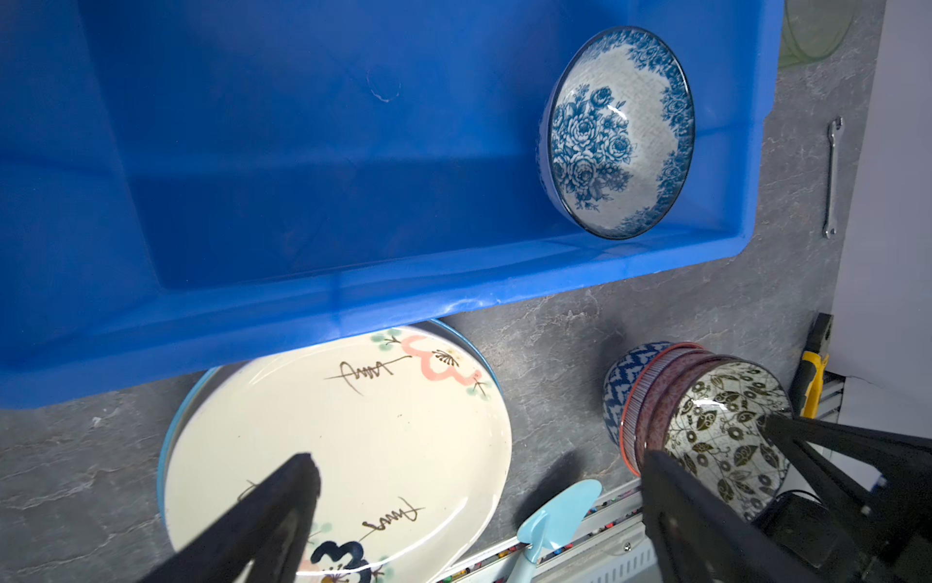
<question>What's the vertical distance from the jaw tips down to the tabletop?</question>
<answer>15.8 centimetres</answer>
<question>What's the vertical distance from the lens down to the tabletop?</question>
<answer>23.4 centimetres</answer>
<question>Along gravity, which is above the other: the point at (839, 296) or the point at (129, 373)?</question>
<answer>The point at (129, 373)</answer>
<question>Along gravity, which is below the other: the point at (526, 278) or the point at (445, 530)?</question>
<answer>The point at (445, 530)</answer>
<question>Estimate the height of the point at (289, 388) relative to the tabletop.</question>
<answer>3.8 centimetres</answer>
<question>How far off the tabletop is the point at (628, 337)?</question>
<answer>0.0 centimetres</answer>
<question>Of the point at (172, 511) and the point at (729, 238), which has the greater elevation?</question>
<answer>The point at (729, 238)</answer>
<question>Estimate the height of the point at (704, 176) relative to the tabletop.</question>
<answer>7.6 centimetres</answer>
